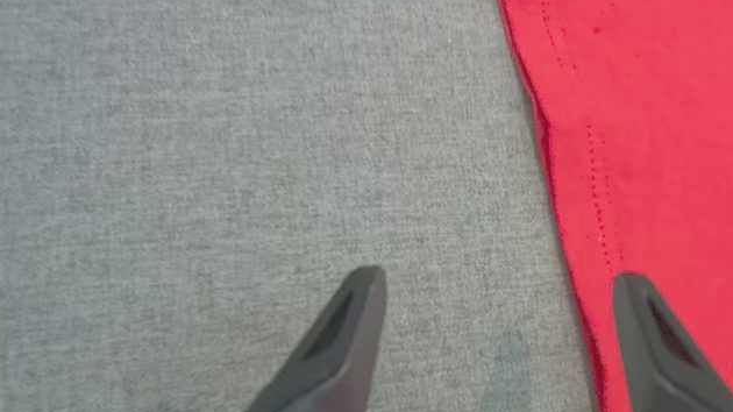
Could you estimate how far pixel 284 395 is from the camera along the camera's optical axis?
3.02 inches

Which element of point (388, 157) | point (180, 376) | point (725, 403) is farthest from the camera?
point (388, 157)

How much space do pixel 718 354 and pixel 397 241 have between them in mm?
93

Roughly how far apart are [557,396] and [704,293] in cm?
5.3

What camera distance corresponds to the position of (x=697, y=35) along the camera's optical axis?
17.2 centimetres

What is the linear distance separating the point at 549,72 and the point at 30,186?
0.131 metres

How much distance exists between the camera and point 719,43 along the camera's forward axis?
0.172 meters

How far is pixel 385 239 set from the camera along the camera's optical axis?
0.141 m

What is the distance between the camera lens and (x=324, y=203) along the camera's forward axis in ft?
0.469

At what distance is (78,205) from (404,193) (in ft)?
0.239

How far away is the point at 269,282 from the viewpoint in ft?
0.444

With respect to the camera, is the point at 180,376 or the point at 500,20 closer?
the point at 180,376

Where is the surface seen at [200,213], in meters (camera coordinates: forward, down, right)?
(0.139, 0.002, -0.037)

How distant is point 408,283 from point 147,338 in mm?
58

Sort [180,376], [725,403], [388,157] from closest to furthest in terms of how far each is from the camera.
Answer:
[725,403]
[180,376]
[388,157]

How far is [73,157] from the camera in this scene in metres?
0.141

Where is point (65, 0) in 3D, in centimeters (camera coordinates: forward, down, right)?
(15.5, -4.9, -7.2)

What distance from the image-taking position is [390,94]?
0.155 meters

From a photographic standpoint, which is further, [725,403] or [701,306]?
[701,306]

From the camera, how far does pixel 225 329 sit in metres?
0.131

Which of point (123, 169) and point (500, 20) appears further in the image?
point (500, 20)

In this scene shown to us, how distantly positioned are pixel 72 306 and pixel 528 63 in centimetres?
12.8

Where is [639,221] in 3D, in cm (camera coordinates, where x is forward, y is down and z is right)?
(14.8, 0.4, 7.5)
